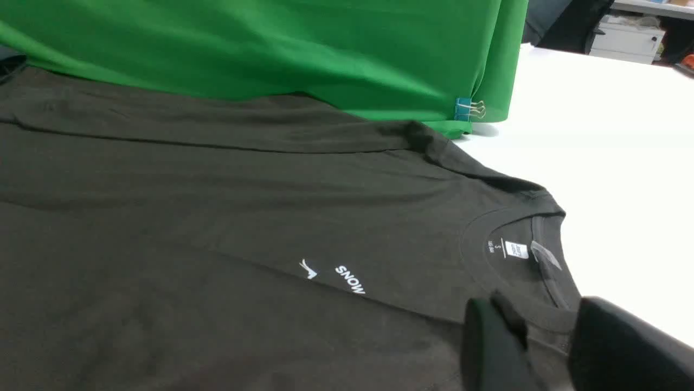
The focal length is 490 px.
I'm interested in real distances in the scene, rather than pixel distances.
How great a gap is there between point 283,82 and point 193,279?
37.6cm

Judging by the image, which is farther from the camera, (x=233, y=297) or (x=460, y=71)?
(x=460, y=71)

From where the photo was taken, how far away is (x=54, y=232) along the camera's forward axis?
0.356 m

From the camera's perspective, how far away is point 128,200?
411 millimetres

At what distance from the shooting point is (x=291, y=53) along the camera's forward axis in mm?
622

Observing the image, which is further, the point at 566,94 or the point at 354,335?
the point at 566,94

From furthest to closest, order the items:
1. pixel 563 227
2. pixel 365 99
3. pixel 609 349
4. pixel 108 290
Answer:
1. pixel 365 99
2. pixel 563 227
3. pixel 108 290
4. pixel 609 349

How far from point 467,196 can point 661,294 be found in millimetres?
182

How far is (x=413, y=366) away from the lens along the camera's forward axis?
30.3 cm

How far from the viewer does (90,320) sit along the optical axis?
0.971ft

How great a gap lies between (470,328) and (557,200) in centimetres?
44.5

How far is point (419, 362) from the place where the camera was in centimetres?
30.7

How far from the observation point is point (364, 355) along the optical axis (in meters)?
0.306

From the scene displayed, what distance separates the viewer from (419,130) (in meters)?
0.590

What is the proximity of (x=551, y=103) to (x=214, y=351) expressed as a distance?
2.154 feet

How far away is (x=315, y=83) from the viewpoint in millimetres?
647

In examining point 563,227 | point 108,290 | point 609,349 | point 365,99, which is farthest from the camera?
point 365,99

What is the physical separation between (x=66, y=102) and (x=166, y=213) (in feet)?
0.812

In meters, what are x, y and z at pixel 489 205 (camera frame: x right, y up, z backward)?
(0.142, -0.003, -0.484)

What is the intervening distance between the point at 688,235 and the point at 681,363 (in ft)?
1.554

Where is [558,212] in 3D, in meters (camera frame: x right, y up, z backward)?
(0.209, -0.011, -0.483)

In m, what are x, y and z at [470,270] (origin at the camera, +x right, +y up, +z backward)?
(0.101, -0.055, -0.393)

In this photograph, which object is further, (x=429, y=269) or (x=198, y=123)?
(x=198, y=123)
